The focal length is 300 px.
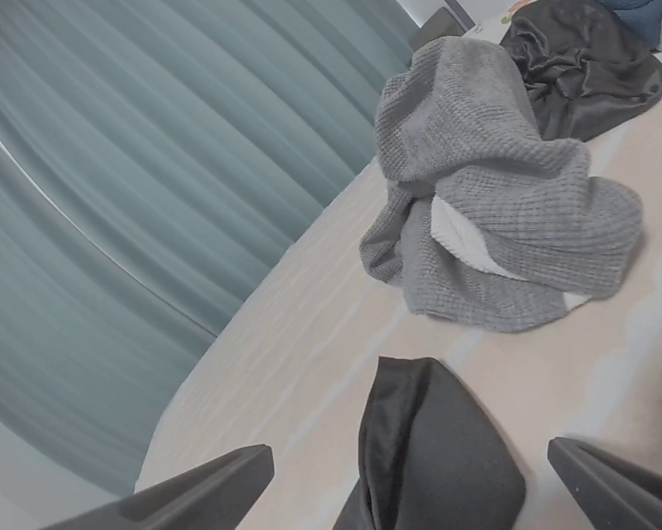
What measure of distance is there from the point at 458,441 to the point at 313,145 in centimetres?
130.5

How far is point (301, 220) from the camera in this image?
1.334m

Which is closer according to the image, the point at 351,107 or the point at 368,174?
the point at 368,174

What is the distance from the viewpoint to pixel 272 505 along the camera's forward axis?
0.579 ft

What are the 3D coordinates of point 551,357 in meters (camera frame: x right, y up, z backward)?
(0.089, -0.037, -0.098)

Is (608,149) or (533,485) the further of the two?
(608,149)

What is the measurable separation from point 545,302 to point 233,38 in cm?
147.7

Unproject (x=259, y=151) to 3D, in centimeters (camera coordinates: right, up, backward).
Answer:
(-30.5, 46.6, -124.5)

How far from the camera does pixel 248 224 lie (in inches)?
51.65

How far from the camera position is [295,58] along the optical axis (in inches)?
45.97

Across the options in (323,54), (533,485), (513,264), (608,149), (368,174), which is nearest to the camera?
(533,485)

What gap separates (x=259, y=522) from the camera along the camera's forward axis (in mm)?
174

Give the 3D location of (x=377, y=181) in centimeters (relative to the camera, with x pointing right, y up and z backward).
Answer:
(9.3, 17.5, -62.3)

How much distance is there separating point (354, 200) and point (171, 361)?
1278 millimetres

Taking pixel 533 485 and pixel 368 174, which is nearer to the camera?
pixel 533 485

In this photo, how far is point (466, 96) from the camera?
139mm

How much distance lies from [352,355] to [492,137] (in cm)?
17.7

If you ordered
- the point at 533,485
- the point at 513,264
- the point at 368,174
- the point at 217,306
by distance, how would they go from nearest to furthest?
the point at 533,485 → the point at 513,264 → the point at 368,174 → the point at 217,306

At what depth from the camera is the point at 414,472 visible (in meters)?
0.102

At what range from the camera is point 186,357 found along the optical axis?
1.419 m

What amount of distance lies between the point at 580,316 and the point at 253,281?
1354mm

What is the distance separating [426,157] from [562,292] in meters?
0.104

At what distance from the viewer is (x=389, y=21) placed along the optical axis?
116.4 centimetres
